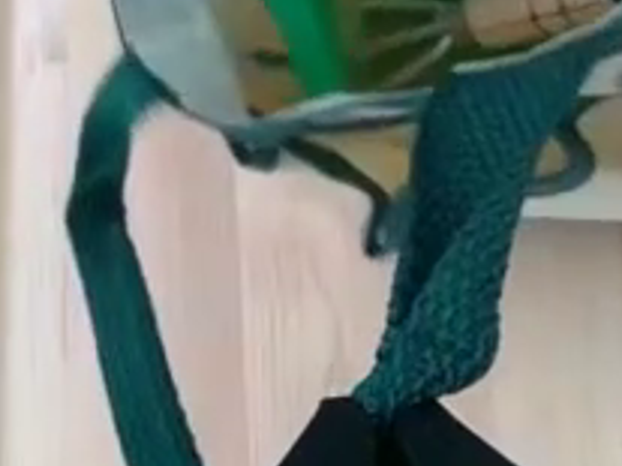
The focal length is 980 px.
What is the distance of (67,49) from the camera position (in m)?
0.447

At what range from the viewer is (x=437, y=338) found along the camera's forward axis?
4.13 inches

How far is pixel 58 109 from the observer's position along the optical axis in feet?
1.451

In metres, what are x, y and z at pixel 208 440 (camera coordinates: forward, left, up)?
(0.354, 0.038, -0.076)

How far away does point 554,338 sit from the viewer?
11.43 inches

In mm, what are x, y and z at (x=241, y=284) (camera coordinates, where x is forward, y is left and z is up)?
(360, 26, -19)

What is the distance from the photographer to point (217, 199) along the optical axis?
1.231 feet

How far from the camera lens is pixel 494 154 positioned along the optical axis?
0.115m

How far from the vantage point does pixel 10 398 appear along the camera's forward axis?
1.373 feet

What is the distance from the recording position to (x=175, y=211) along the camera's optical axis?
15.20 inches

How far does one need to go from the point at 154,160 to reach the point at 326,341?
4.56 inches

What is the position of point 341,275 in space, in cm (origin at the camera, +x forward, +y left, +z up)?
(33.7, -1.0, -1.5)

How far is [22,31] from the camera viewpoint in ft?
1.540
